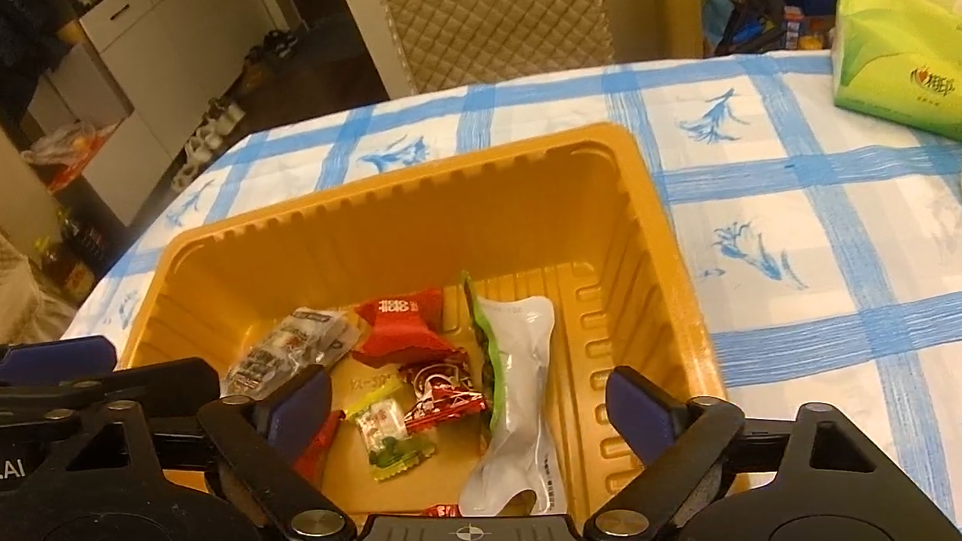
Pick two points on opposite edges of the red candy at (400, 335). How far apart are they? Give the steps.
Real span ~ 3.2 cm
Edge pixels: (393, 297), (406, 363)
Span in pixels = sqrt((406 - 393)**2 + (363 - 297)**2) = 67 px
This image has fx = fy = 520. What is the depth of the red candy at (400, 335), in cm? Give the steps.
Depth = focal length * real span / span in pixels = 520 * 3.2 / 67 = 24.8 cm
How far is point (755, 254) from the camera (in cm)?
24.3
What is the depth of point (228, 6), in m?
2.366
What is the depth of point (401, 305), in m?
0.246
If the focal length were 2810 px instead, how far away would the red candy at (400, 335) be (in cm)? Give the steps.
Depth = focal length * real span / span in pixels = 2810 * 3.2 / 67 = 134.2 cm
